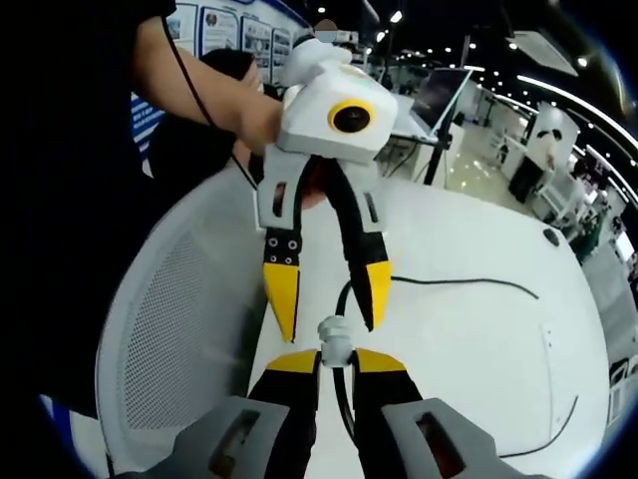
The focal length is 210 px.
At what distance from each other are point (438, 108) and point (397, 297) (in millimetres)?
514

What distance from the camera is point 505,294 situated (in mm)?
325

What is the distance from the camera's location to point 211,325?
238mm

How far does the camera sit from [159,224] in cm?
19.7

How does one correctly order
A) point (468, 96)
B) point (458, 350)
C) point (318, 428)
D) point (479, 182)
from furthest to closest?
1. point (468, 96)
2. point (479, 182)
3. point (458, 350)
4. point (318, 428)

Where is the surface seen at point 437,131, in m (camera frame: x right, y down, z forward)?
(0.357, -0.381, 0.547)

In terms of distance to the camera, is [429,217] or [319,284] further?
[429,217]

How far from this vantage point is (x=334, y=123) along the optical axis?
112 mm

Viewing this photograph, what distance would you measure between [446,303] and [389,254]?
13.9 cm

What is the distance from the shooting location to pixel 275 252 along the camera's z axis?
0.420ft

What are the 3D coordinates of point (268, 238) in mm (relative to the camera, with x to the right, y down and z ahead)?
(-37, -6, 128)

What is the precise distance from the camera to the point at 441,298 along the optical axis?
321 millimetres

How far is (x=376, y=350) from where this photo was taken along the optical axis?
0.26 m

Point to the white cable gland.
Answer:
(336, 338)

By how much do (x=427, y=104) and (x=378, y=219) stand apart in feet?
2.06

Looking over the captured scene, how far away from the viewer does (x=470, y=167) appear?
9.144 feet

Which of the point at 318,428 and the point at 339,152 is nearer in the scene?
the point at 339,152

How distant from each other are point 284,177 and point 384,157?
2497 mm
